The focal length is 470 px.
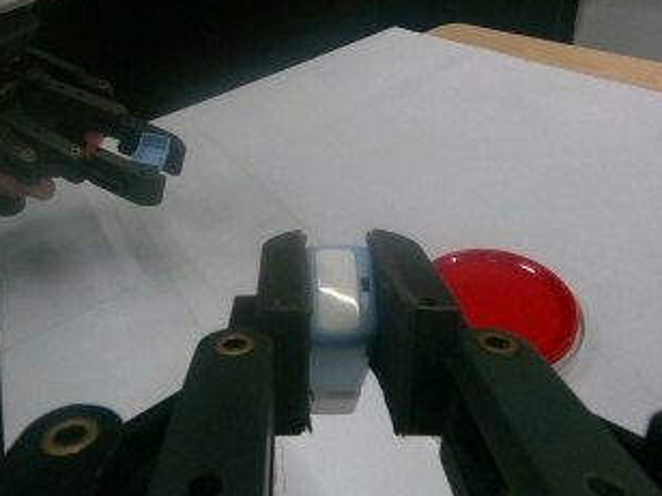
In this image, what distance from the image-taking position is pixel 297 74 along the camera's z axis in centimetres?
51.9

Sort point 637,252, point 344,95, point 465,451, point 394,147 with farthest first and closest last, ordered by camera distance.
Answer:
point 344,95 → point 394,147 → point 637,252 → point 465,451

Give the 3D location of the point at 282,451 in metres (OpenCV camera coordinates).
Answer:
(-0.021, 0.087, 0.198)

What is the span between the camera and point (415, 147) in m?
0.37

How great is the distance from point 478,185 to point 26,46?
0.28 meters

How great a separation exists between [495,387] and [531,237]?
236mm

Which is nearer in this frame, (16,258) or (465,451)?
(465,451)

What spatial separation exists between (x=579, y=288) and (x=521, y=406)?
21.2cm

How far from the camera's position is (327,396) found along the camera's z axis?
0.10 metres

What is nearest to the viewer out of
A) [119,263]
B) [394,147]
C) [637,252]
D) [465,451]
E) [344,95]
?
[465,451]

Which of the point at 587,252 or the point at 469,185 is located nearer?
the point at 587,252

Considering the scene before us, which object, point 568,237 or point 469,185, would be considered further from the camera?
point 469,185

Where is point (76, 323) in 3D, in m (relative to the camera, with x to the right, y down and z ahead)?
(-0.155, 0.046, 0.273)

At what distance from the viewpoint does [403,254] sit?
92mm

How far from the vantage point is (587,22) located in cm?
156.4

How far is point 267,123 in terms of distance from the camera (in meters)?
0.44

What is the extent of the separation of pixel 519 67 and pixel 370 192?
23.0cm

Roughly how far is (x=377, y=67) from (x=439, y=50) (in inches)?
2.84

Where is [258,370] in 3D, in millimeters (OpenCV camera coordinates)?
(-10, 17, 64)

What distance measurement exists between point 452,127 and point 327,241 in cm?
16.1

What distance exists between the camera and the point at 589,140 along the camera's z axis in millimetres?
343

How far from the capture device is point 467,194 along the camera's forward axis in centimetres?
31.6

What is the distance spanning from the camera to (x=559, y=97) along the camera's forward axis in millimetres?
397
